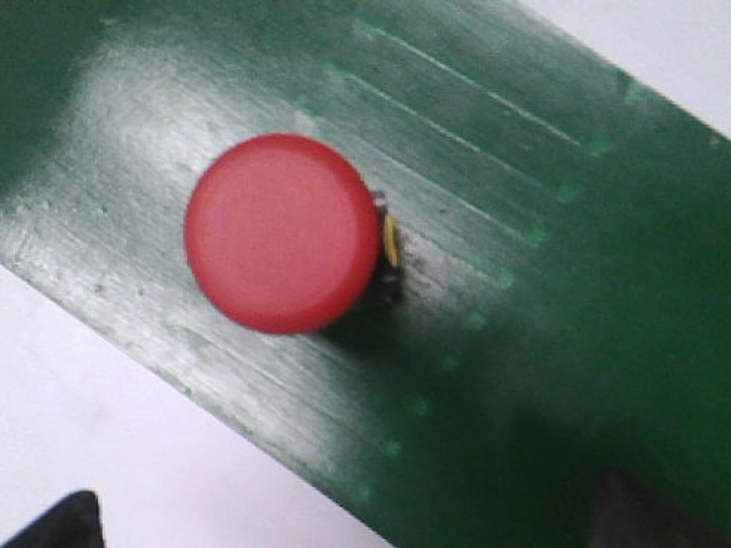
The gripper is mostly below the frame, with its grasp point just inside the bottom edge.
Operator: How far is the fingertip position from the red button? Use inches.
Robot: Approximately 2.0 inches.
